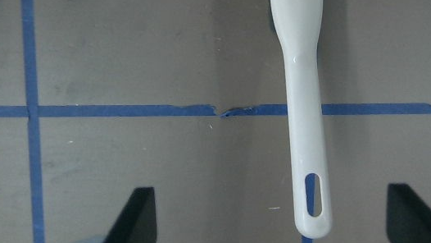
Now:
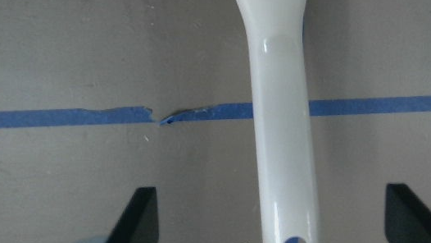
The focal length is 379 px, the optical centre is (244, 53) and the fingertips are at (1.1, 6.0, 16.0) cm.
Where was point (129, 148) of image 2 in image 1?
[198, 133]
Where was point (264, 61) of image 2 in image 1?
[295, 72]
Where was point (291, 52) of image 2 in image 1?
[311, 69]
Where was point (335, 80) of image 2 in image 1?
[339, 91]
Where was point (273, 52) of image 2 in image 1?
[300, 66]
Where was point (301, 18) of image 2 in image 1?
[316, 47]
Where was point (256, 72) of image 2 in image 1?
[289, 80]
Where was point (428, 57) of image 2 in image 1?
[403, 76]
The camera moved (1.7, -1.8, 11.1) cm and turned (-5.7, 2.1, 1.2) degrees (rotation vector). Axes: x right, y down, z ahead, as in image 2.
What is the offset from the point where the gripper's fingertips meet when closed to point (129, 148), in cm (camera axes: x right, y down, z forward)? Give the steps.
Same point in image 1: (198, 133)
Lens distortion: small
With the camera's turn undone = (198, 133) rotated by (5.7, -2.1, -1.2) degrees = (186, 96)
Shift in x = 186 - 129 = 57 px
Pixels from centre = 186 - 244 = -58 px
Depth = (focal length * move right - pixels from centre * move ahead) / shift = (379 * 1.7 - (-58) * 11.1) / 57 = (644.3 - (-643.8)) / 57 = 1288.1 / 57 = 22.6 cm
Right of the camera = (x - centre x) * depth / focal length = (129 - 244) * 22.6 / 379 = -6.9 cm
Down from the camera = (y - centre y) * depth / focal length = (148 - 53) * 22.6 / 379 = 5.7 cm
Offset = (right, down, depth) - fingertips = (-6.9, 5.7, 22.6) - (1.1, 6.0, 16.0) = (-8.0, -0.3, 6.6) cm
Is that point where the fingertips would close? no
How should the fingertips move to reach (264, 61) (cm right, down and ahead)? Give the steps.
Same point in image 1: (295, 72)
Lens distortion: small
With the camera's turn undone = (295, 72) rotated by (5.7, -2.1, -1.2) degrees = (281, 33)
Shift in y = 33 - 61 = -28 px
Pixels from centre = 33 - 53 = -20 px
Depth = (focal length * move down - pixels from centre * move ahead) / shift = (379 * (-1.8) - (-20) * 11.1) / (-28) = (-682.2 - (-222)) / (-28) = -460.2 / (-28) = 16.4 cm
Right of the camera = (x - centre x) * depth / focal length = (264 - 244) * 16.4 / 379 = 0.9 cm
Down from the camera = (y - centre y) * depth / focal length = (61 - 53) * 16.4 / 379 = 0.3 cm
Offset = (right, down, depth) - fingertips = (0.9, 0.3, 16.4) - (1.1, 6.0, 16.0) = (-0.2, -5.7, 0.4) cm
Is that point where the fingertips would close? no
